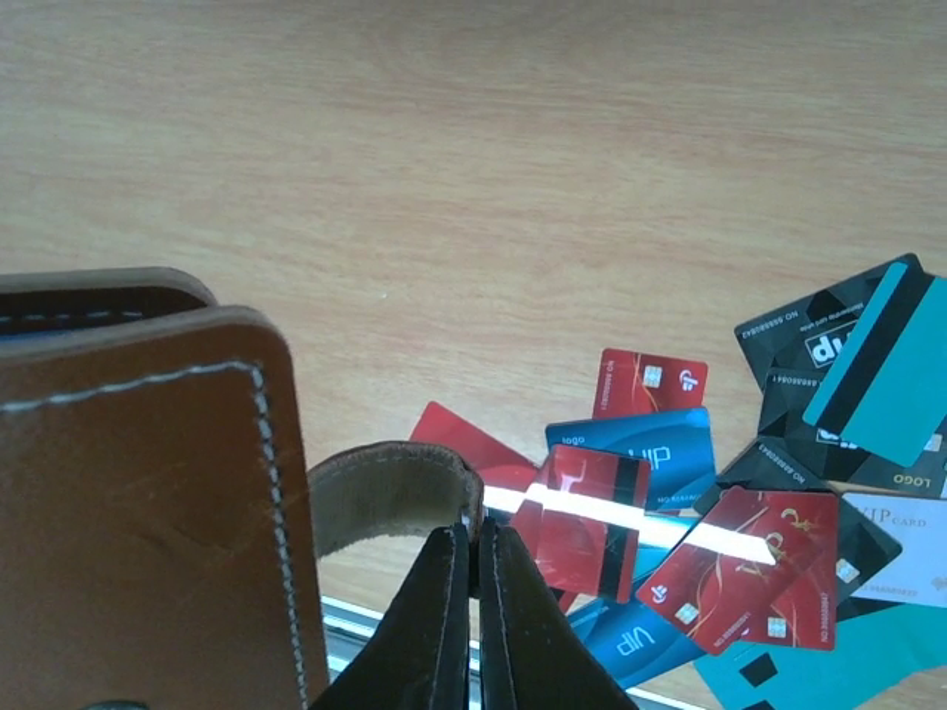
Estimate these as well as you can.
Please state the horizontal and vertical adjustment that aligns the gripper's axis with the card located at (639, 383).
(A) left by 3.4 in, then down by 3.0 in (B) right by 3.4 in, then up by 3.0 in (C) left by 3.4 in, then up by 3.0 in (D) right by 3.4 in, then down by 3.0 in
(D) right by 3.4 in, then down by 3.0 in
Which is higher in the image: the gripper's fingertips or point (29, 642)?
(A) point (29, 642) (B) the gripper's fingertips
(B) the gripper's fingertips
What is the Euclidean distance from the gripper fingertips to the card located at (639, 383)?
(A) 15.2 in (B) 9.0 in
(B) 9.0 in
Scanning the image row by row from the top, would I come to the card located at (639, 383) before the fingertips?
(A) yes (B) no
(A) yes
